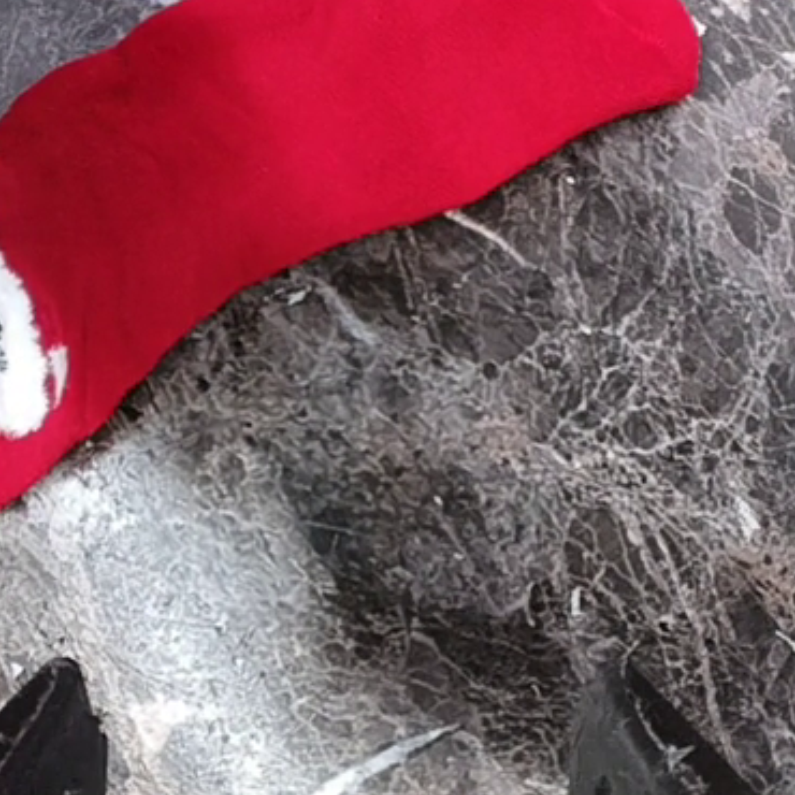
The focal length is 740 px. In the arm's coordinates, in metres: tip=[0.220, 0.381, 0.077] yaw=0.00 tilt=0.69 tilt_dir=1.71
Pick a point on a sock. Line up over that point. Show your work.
Sock: pixel (323, 104)
Spot straight below the gripper: (379, 625)
Gap right in the picture ≈ -0.010 m
Gap up in the picture ≈ 0.108 m
Picture right, in the arm's axes = (cos(yaw), sin(yaw)) = (cos(0.00), sin(0.00)) = (1.000, 0.000)
Picture up, in the arm's axes = (-sin(yaw), cos(yaw)) = (0.000, 1.000)
Move = gap right * picture right + gap up * picture up = -0.010 * (1.000, 0.000) + 0.108 * (0.000, 1.000) = (-0.010, 0.108) m
Target = tip + move = (0.220, 0.381) + (-0.010, 0.108) = (0.210, 0.489) m
Distance to move = sqrt((-0.010)^2 + 0.108^2) = 0.108 m
Lined up before the move (within 0.02 m)? 0.108 >= 0.02, so no
